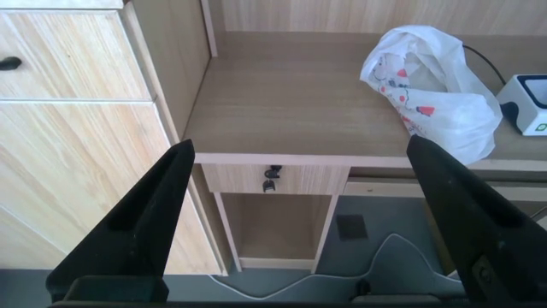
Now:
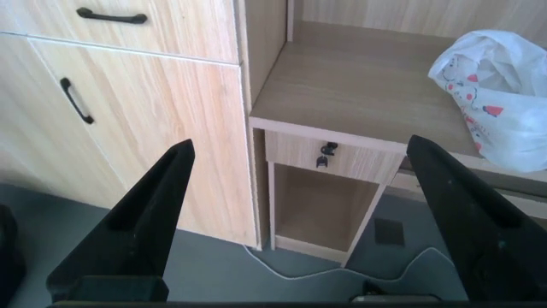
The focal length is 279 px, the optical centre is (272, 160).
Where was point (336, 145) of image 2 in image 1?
[280, 167]
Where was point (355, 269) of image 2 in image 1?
[325, 272]
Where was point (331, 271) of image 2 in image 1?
[302, 280]
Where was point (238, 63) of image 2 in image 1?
[152, 99]
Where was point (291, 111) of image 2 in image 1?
[226, 138]
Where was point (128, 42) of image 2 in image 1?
[5, 90]
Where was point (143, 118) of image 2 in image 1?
[53, 171]
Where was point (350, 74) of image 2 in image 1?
[283, 85]
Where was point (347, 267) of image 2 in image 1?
[317, 272]
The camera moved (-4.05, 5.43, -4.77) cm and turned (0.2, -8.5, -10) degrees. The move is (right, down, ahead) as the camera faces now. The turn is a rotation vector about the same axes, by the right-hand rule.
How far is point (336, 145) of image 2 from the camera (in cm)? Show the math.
Same point in image 1: (280, 167)
Lens distortion: small
Without the rotation = (280, 167) rotated by (-0.2, 8.5, 10) degrees = (320, 173)
Parallax in y = 173 − 145 = 28 px
Pixels from centre = 173 − 160 = 13 px
Depth = (focal length × move down − pixels from centre × move ahead) / parallax = (279 × 5.43 − 13 × (-4.77)) / 28 = (1514.97 − (-62.01)) / 28 = 1576.98 / 28 = 56.3 cm
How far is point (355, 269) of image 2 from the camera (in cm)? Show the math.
Same point in image 1: (325, 272)
Lens distortion: small
Without the rotation = (325, 272) rotated by (-0.2, 8.5, 10) degrees = (348, 289)
Parallax in y = 289 − 269 = 20 px
Pixels from centre = 289 − 160 = 129 px
Depth = (focal length × move down − pixels from centre × move ahead) / parallax = (279 × 5.43 − 129 × (-4.77)) / 20 = (1514.97 − (-615.33)) / 20 = 2130.3 / 20 = 106.5 cm
